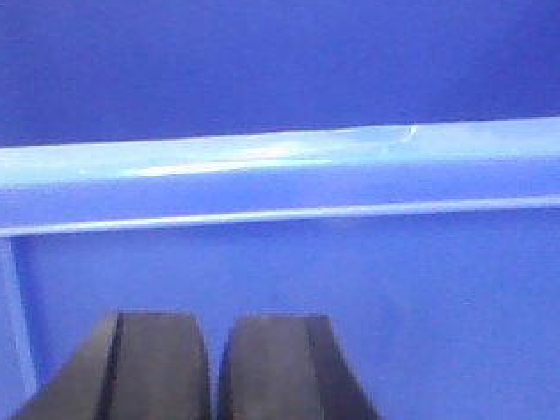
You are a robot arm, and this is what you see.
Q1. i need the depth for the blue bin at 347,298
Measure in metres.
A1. I'd say 0.225 metres.

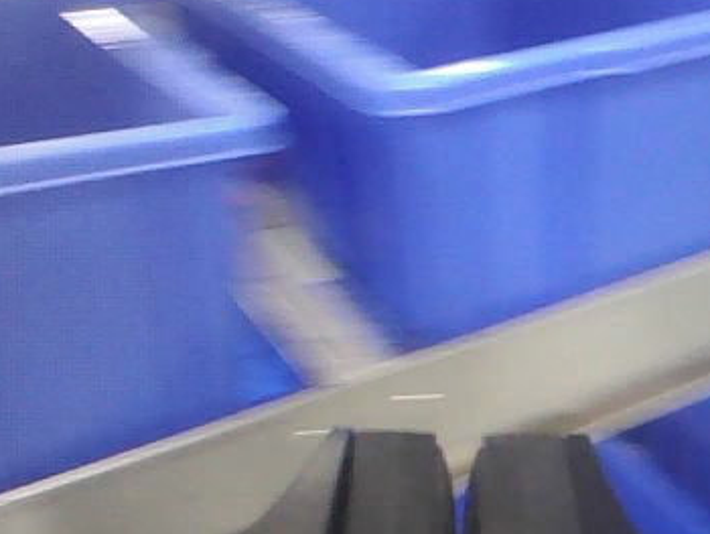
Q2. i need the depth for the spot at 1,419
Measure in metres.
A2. I'd say 0.451 metres.

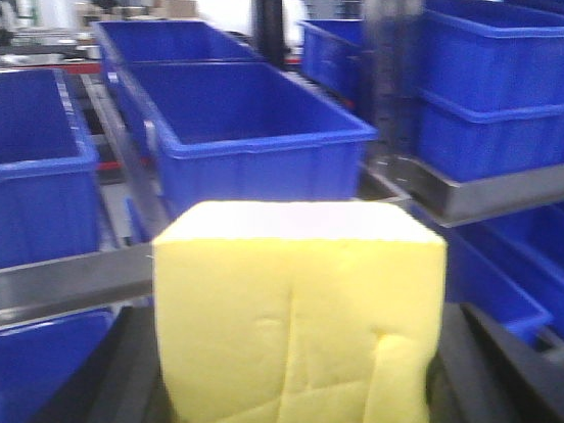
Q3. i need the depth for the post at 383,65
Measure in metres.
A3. I'd say 0.967 metres.

